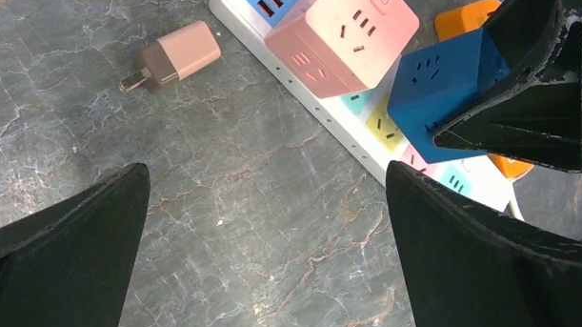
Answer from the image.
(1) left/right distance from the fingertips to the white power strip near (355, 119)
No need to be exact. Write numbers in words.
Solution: right by six centimetres
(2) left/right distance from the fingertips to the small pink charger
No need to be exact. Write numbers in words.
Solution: right by four centimetres
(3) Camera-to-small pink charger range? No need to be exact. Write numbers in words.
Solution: twenty-three centimetres
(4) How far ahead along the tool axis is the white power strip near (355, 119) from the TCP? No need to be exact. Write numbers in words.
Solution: eleven centimetres
